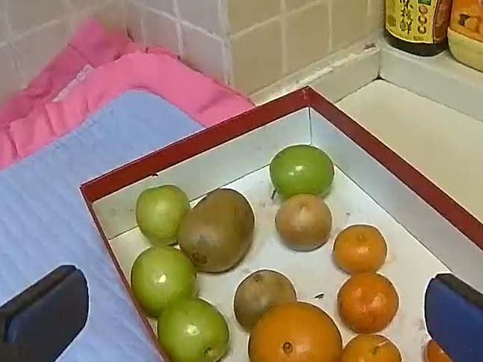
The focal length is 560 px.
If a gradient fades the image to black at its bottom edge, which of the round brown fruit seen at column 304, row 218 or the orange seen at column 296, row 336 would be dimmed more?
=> the orange
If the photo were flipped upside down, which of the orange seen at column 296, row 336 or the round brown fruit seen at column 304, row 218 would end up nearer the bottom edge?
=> the round brown fruit
